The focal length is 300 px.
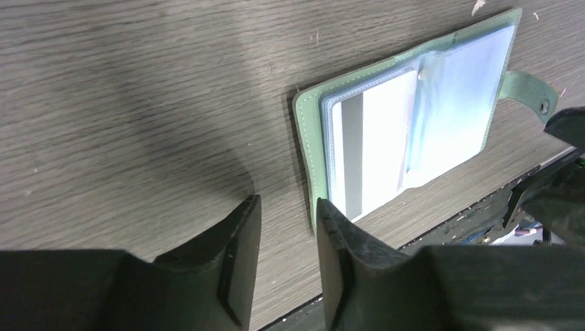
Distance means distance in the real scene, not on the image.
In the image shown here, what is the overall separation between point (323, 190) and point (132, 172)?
9.3cm

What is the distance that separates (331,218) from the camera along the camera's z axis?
0.111 metres

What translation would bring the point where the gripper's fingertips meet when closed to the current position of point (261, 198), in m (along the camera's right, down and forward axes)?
(-0.013, -0.001, 0.007)

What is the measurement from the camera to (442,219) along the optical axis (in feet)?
0.937

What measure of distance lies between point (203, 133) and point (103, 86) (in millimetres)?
38

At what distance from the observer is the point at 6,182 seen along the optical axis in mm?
98

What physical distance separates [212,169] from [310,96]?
55 millimetres

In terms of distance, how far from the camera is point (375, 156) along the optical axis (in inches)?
6.68

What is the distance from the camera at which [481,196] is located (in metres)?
0.304

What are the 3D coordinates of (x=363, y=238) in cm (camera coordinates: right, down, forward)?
(2.2, 2.2, 9.1)

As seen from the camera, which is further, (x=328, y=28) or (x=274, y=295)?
(x=274, y=295)

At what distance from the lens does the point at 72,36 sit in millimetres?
87

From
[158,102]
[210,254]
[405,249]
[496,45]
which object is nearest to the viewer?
[210,254]

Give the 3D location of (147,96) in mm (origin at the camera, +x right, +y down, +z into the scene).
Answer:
(-52, -25, 105)

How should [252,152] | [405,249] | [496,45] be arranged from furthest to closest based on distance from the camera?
[405,249] > [496,45] > [252,152]

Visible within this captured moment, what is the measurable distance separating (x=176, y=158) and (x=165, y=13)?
5.4 centimetres

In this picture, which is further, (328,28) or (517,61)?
(517,61)

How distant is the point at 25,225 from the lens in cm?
10.7

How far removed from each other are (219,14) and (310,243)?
0.147 metres

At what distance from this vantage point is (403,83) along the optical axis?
0.152 meters

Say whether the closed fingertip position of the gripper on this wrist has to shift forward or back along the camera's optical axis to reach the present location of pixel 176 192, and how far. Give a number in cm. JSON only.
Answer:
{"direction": "back", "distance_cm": 1.9}

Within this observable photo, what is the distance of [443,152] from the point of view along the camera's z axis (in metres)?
0.210

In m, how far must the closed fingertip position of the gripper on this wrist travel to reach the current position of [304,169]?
0.023

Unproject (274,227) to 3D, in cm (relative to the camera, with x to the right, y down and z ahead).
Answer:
(-1.0, 3.5, 17.3)

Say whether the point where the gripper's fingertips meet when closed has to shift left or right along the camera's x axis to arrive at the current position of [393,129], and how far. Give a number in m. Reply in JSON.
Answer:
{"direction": "right", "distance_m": 0.060}

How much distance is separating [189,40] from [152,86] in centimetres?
2.1

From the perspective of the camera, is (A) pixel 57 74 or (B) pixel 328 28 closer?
(A) pixel 57 74
